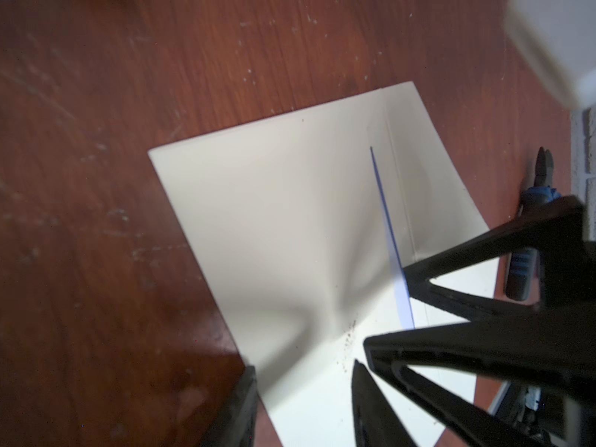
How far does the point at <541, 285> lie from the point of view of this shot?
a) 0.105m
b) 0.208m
a
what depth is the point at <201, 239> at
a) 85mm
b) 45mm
a
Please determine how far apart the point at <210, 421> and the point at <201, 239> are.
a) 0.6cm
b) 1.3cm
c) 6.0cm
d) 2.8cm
c
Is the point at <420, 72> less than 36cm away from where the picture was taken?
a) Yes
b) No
a
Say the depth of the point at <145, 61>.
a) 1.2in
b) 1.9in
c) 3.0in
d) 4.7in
c
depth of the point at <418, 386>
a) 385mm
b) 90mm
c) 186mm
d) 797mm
b
